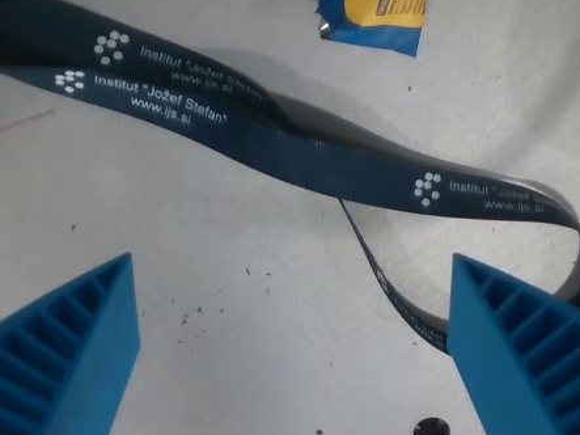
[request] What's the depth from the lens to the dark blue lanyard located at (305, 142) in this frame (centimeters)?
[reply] ~31.6 cm
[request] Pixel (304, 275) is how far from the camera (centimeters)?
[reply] ~35.5 cm
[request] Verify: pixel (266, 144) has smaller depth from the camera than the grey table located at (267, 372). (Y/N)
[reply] Y
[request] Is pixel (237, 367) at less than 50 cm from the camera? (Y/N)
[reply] Y
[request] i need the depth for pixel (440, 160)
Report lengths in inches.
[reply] ~13.2 in
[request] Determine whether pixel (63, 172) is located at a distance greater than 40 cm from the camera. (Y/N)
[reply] N
